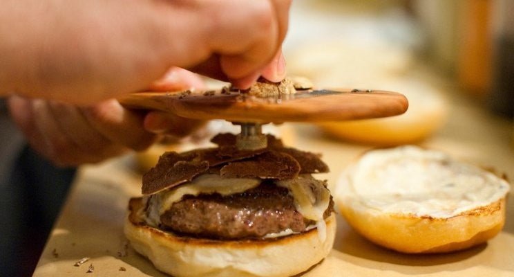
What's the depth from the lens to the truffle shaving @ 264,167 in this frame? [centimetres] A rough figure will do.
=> 49
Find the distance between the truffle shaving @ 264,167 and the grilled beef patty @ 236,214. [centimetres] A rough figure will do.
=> 3
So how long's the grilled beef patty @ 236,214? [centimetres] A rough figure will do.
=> 9
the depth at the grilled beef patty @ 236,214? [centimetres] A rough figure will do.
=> 47
